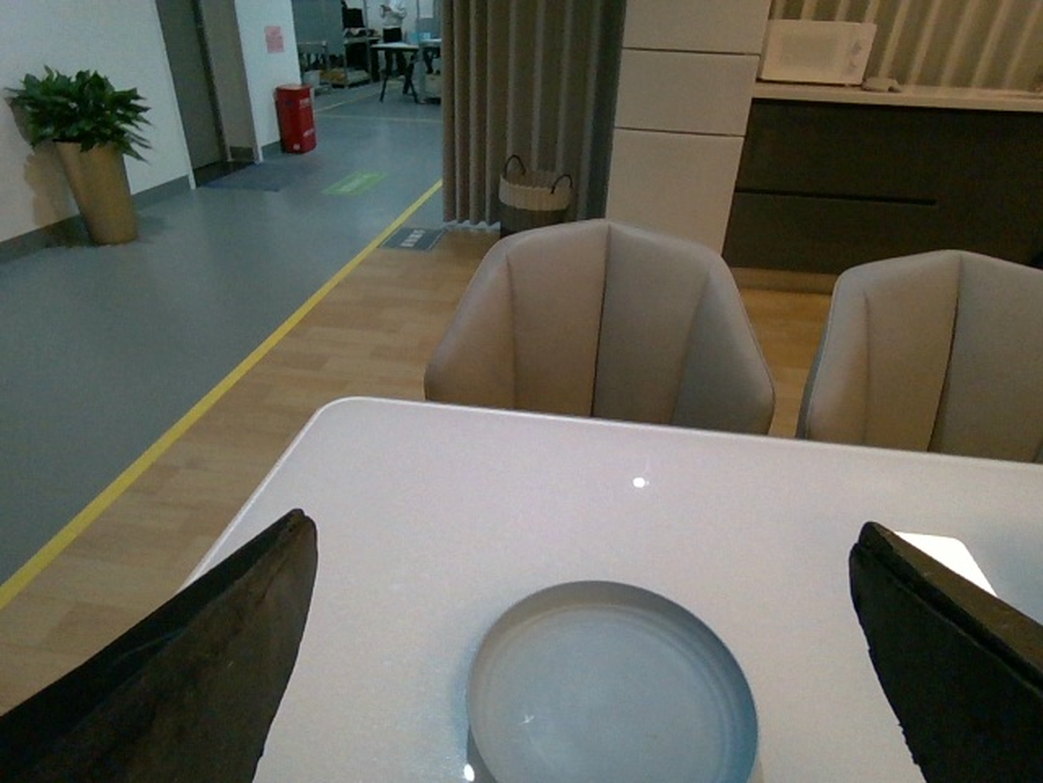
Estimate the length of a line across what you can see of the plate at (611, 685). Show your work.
Real size ≈ 19.3 cm
Opposite edges: (470, 681), (747, 681)
Size in the image = 747 − 470 = 277 px
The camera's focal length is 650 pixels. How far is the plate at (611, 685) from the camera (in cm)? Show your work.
Depth = focal length × real size / size in the image = 650 × 19.3 / 277 = 45.3 cm
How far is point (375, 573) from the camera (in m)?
0.58
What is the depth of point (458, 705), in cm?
46.2
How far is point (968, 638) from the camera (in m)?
0.08
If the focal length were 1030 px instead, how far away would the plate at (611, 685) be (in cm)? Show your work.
Depth = focal length × real size / size in the image = 1030 × 19.3 / 277 = 71.8 cm
